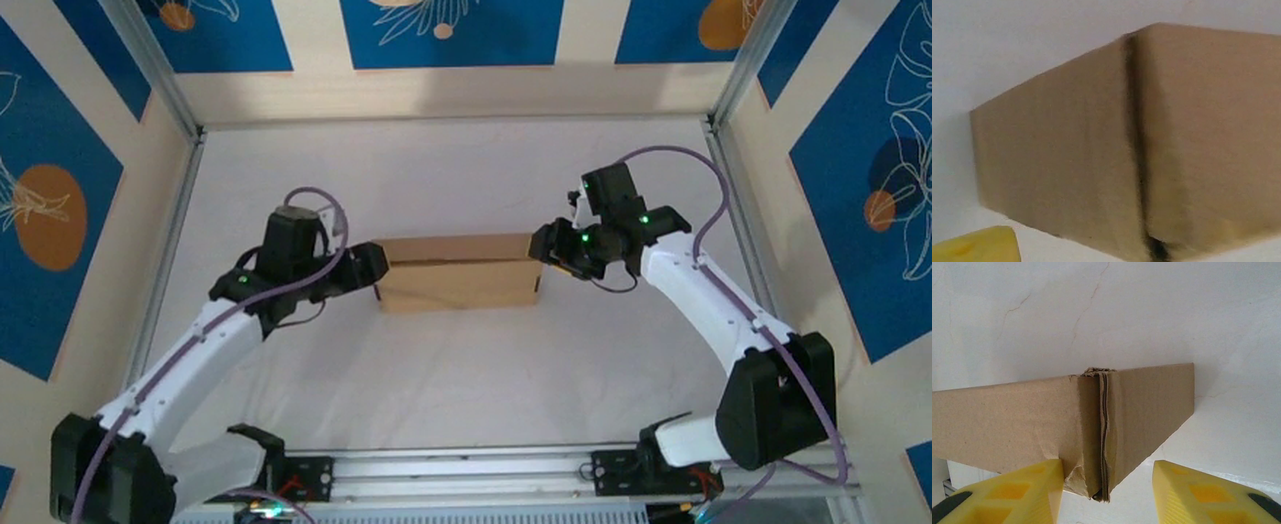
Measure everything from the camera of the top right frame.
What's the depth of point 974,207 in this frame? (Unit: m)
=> Approximately 0.231 m.
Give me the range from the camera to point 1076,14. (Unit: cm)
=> Approximately 26.1 cm.
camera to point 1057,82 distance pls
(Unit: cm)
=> Approximately 12.7 cm.
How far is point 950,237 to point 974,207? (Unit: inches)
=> Approximately 0.7 in.
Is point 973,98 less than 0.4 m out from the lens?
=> Yes.
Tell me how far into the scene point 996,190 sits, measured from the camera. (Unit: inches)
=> Approximately 7.8 in.
